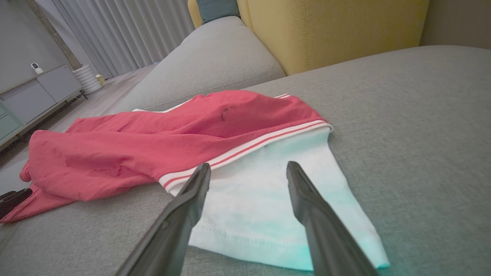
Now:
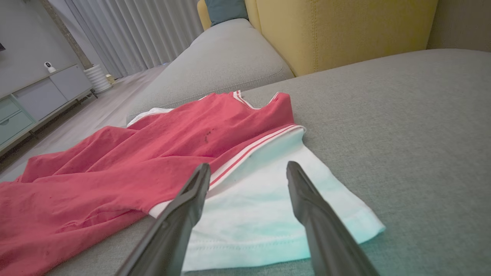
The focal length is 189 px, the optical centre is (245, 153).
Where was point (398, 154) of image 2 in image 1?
[394, 163]
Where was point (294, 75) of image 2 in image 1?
[286, 74]
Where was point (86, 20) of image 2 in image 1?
[74, 20]
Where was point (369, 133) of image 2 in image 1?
[362, 139]
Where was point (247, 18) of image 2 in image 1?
[238, 16]
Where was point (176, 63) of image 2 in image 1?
[165, 62]
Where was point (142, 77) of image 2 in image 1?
[133, 76]
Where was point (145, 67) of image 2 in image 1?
[136, 67]
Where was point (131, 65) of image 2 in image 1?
[122, 65]
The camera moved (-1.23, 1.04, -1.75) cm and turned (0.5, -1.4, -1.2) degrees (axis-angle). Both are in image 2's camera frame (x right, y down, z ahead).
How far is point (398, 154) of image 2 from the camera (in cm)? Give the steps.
Match in image 1: (394, 163)
Lens distortion: small
Without the rotation = (394, 163) rotated by (-0.5, 1.4, 1.2) degrees = (401, 168)
Shift in y = 168 − 154 = 14 px
Pixels from centre = 168 − 153 = 15 px
Depth = (focal length × move down − pixels from centre × move ahead) ÷ shift = (189 × 1.04 − 15 × (-1.75)) ÷ 14 = (196.56 − (-26.25)) ÷ 14 = 222.81 ÷ 14 = 15.9 cm
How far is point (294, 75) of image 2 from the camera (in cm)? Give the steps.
Match in image 1: (286, 74)
Lens distortion: small
Without the rotation = (286, 74) rotated by (-0.5, 1.4, 1.2) degrees = (292, 76)
Shift in x = 292 − 294 = -2 px, too small to triangulate
Depth ≈ 59.9 cm
